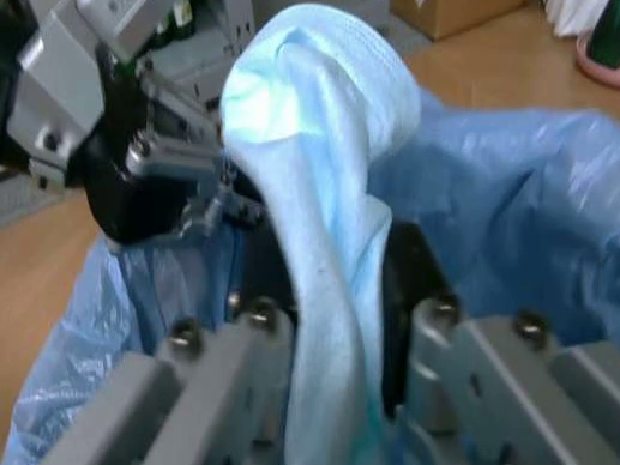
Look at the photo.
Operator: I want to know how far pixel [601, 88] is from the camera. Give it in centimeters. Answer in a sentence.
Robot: Relative to the camera, pixel [601, 88] sits at a depth of 88.0 cm.
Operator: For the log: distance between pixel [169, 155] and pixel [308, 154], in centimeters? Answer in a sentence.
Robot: The direct distance between pixel [169, 155] and pixel [308, 154] works out to 6.9 cm.
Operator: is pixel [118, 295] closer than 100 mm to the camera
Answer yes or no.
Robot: no
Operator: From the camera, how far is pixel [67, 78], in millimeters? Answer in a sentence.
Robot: Pixel [67, 78] has a depth from the camera of 132 mm.
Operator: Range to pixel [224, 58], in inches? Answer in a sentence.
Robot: The camera is separated from pixel [224, 58] by 35.7 in.
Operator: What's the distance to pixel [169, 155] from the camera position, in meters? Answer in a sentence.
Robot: Measured from the camera, pixel [169, 155] is 0.150 m away.
